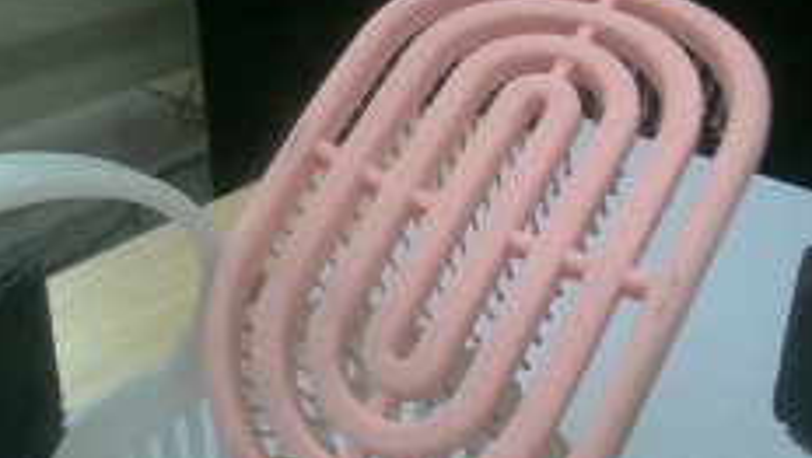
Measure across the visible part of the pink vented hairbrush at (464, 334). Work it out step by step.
Physical span: about 6.7 cm
Opposite edges: (241, 228), (636, 416)
Span in the image = sqrt((636 - 241)^2 + (416 - 228)^2) = 437 px
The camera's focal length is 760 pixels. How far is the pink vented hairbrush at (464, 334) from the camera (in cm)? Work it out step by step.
Depth = focal length * physical span / span in the image = 760 * 6.7 / 437 = 11.7 cm
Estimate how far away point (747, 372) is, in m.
0.278
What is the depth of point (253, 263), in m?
0.126
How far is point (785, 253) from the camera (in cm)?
34.6
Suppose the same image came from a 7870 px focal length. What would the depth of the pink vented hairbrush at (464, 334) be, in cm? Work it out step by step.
Depth = focal length * physical span / span in the image = 7870 * 6.7 / 437 = 120.7 cm
